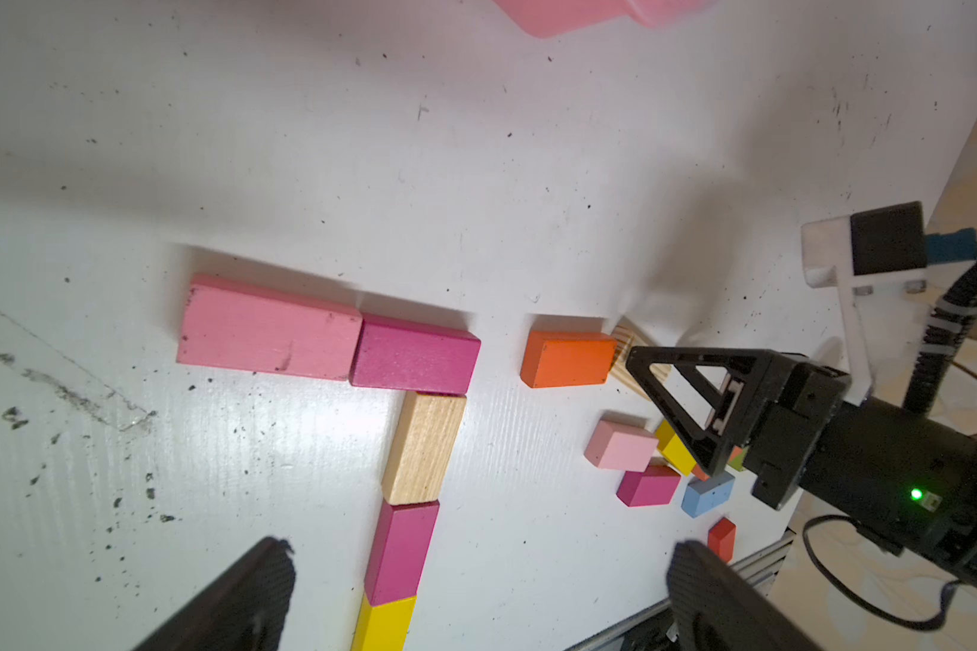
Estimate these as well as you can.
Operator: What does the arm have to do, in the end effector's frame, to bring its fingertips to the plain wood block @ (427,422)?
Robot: 1.1 in to the left, 1.6 in down, 4.0 in forward
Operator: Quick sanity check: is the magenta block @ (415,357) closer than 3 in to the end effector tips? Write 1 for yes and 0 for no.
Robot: 0
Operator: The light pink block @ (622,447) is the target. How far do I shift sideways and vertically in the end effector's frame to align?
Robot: 4.0 in to the right, 4.5 in down
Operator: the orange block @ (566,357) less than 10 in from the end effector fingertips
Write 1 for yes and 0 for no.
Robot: 1
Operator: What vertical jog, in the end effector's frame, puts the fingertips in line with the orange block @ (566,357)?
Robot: 1.2 in down
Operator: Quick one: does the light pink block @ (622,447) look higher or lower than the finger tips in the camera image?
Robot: higher
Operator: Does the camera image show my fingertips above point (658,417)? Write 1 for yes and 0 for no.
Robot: 0
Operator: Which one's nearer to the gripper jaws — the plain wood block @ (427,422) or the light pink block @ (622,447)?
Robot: the plain wood block
